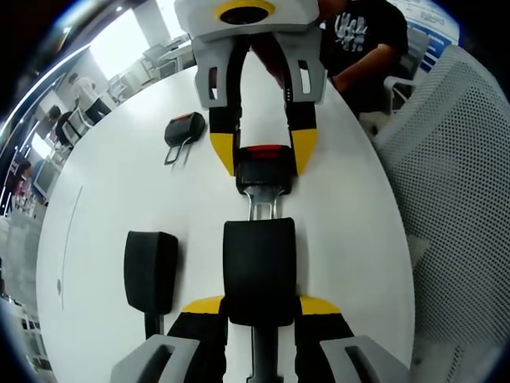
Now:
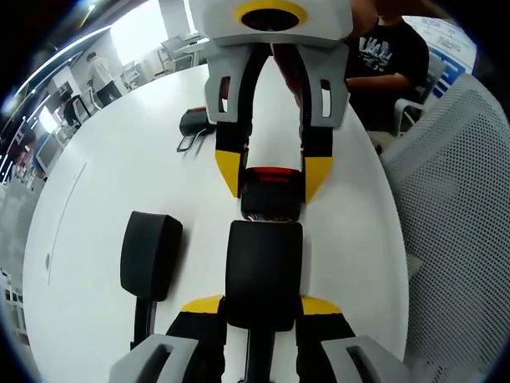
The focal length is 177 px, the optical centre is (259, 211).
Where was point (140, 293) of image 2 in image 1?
[147, 309]
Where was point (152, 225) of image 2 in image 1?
[147, 242]
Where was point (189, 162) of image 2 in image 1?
[177, 173]
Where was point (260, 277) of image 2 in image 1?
[253, 284]
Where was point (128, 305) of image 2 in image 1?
[137, 322]
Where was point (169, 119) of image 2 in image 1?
[156, 130]
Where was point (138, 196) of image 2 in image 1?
[134, 212]
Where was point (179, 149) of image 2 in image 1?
[166, 161]
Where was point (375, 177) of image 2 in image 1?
[370, 162]
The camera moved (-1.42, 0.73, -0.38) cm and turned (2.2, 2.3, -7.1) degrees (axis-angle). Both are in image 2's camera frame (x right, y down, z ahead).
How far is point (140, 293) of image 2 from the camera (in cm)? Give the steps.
Same point in image 1: (147, 309)
Lens distortion: too large to triangulate
Estimated depth ≈ 10.9 cm
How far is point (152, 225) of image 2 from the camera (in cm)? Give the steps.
Same point in image 1: (147, 242)
Lens distortion: too large to triangulate
Estimated depth ≈ 12.6 cm
